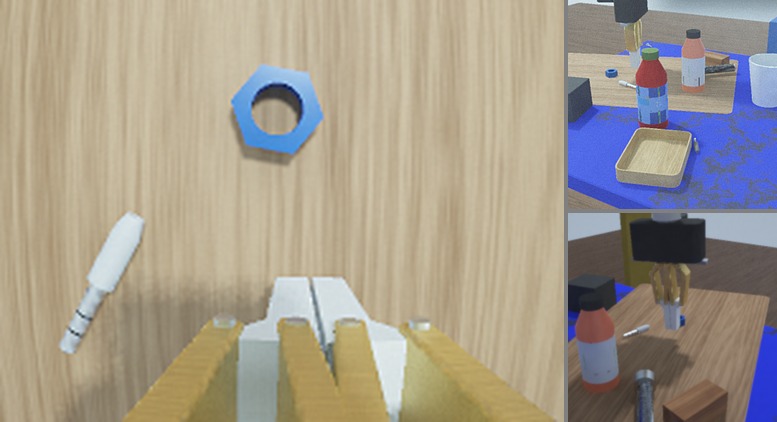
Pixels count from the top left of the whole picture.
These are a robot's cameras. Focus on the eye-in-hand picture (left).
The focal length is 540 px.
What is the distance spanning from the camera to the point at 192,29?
17.3 centimetres

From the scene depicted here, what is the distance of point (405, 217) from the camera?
0.183m

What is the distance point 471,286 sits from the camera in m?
0.187

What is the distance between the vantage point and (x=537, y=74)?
0.586 feet

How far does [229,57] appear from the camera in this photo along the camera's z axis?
17.4 centimetres

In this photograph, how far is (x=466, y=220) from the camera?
0.184 meters

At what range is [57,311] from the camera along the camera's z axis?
183 millimetres
